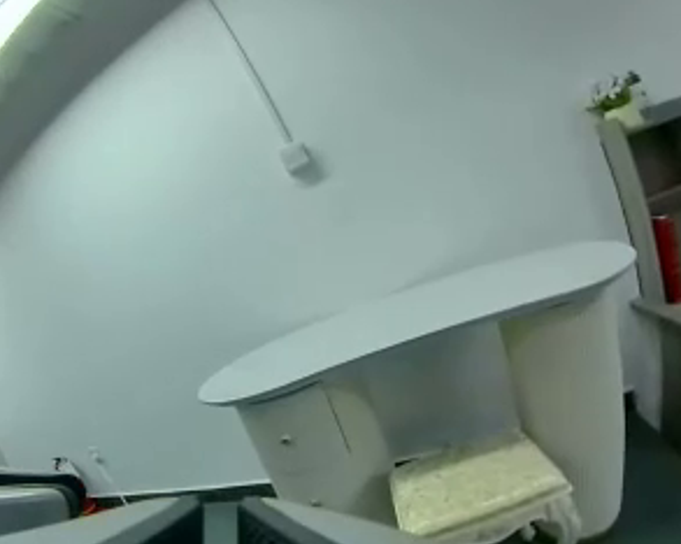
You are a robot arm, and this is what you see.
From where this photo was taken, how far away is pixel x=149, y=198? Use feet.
4.2 ft.
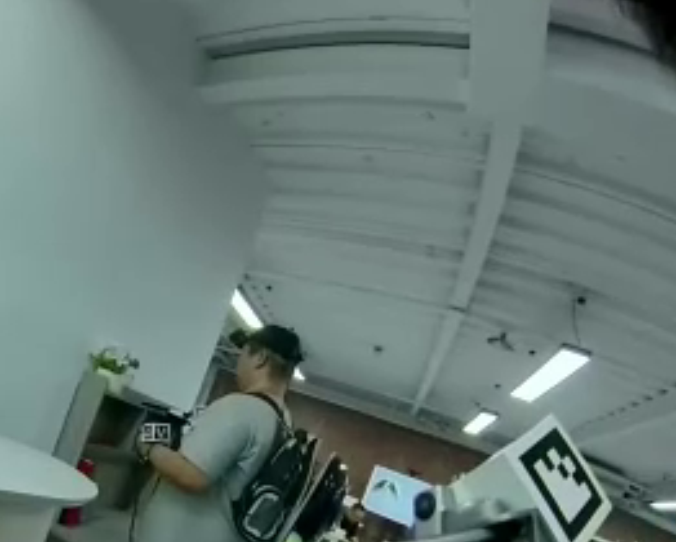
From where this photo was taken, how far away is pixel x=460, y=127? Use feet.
6.2 ft.
